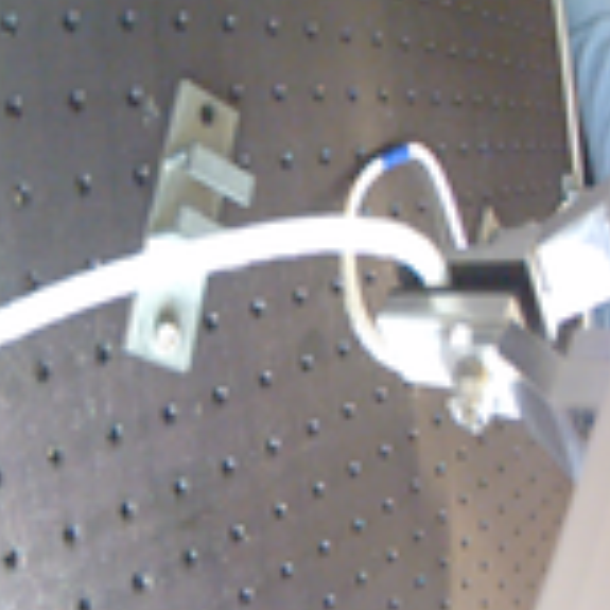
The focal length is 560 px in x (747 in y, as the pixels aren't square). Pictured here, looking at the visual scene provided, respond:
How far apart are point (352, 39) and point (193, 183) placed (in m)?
0.12

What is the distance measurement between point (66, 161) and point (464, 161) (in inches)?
10.34

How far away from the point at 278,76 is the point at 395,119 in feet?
0.28

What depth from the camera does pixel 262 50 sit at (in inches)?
10.32

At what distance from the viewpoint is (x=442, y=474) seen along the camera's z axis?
0.36m

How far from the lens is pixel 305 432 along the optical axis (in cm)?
28.1

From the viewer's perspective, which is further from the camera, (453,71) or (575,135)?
(575,135)

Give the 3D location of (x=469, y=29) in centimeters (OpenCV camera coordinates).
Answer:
(11.9, -14.9, 37.8)

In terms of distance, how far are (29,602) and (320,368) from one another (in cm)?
16.2

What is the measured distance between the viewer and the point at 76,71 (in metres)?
0.20

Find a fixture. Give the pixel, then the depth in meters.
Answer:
(193, 214), 0.208 meters

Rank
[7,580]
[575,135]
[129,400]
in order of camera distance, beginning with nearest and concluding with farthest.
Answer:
[7,580], [129,400], [575,135]

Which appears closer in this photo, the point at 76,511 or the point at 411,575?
the point at 76,511

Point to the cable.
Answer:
[278,246]

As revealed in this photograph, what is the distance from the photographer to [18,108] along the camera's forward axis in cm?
19.1

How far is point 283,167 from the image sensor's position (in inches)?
10.86

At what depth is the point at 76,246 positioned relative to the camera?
0.21 metres

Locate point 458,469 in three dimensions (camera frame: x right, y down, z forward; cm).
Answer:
(10.5, 8.4, 36.9)

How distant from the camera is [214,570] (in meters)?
0.25
